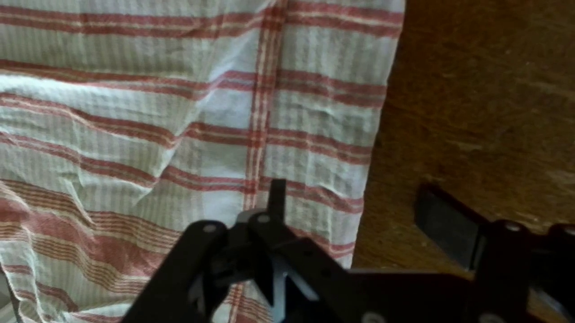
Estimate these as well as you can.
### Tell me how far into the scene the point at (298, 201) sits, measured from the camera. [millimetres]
176

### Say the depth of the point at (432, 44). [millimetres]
132

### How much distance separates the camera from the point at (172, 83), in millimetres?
162

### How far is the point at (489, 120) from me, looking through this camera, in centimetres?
13.7

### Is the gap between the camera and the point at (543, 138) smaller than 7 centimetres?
No.

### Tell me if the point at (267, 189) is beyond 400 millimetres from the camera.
No.

